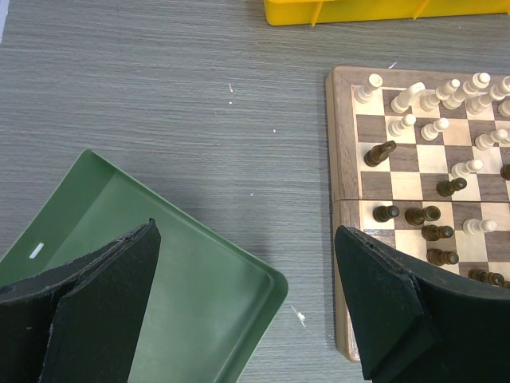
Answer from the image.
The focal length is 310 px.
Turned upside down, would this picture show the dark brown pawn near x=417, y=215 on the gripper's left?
yes
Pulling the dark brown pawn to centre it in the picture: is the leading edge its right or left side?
left
